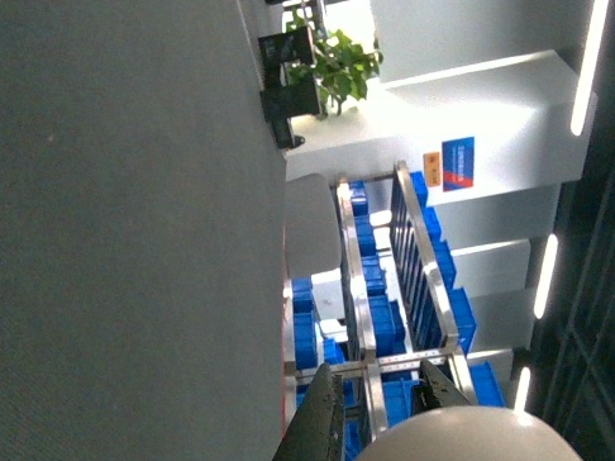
<question>Is the spot at (256,65) further away from the camera than the spot at (141,150)?</question>
<answer>Yes.</answer>
<question>How far is the spot at (165,33) from where the picture was taken in inches?</question>
<answer>23.8</answer>
<question>In this picture, how far from the camera is the spot at (82,234) in inches?</question>
<answer>13.5</answer>
